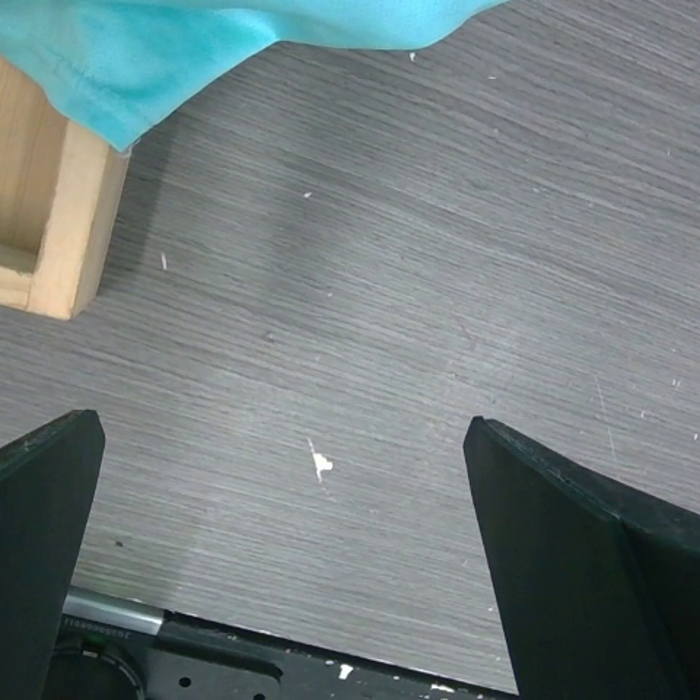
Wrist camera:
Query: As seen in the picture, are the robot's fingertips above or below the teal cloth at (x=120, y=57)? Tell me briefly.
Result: The robot's fingertips appear below the teal cloth at (x=120, y=57) in the picture.
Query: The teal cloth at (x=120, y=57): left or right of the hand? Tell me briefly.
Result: Looks like left.
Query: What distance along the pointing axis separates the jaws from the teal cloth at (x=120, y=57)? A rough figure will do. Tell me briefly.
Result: Still 123 mm.
